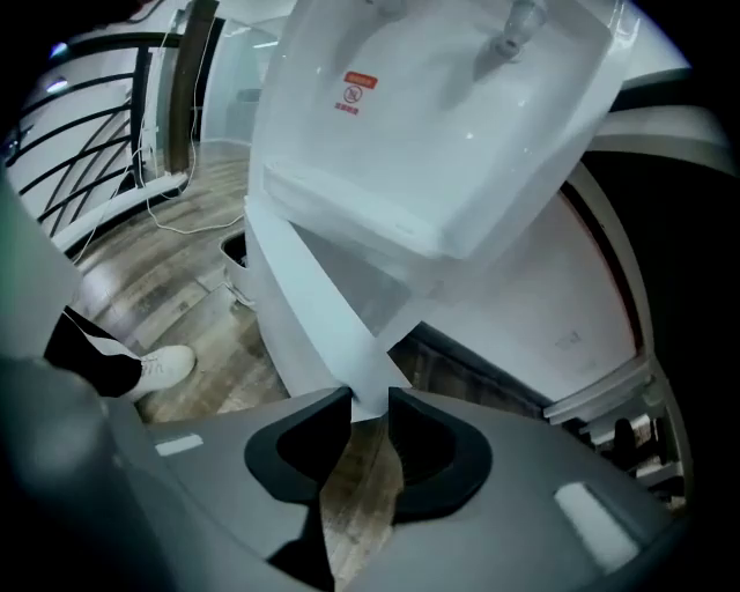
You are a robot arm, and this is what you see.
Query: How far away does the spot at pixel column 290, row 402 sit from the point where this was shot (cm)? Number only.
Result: 7.7
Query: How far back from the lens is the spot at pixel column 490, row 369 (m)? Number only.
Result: 0.661
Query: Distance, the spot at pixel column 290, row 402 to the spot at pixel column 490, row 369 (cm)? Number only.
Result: 86.9
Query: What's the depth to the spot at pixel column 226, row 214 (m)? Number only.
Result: 0.738
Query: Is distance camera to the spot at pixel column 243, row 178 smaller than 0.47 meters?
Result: No.
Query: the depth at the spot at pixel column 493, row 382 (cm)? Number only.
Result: 68.4
